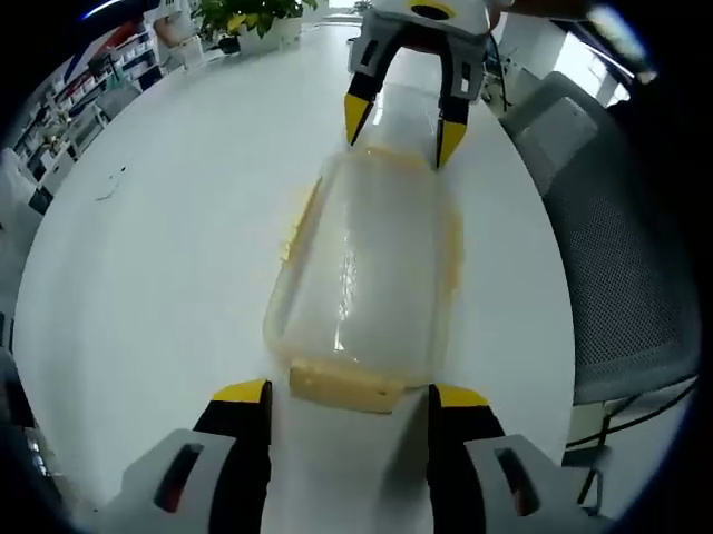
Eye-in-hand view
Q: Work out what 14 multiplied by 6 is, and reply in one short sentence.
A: 14 multiplied by 6 is 84.
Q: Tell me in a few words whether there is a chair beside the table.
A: Yes, on the right.
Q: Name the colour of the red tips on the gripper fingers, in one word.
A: Yellow
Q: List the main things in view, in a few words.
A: Clear container, white table, grippers, chair, plant
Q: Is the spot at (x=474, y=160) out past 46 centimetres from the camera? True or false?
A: false
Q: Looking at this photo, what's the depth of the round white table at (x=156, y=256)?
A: Its depth is about 15.3 centimetres.
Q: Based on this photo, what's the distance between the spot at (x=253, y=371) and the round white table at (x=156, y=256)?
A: approx 13.6 centimetres
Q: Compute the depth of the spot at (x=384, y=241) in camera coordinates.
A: Somewhere near 16.5 centimetres.
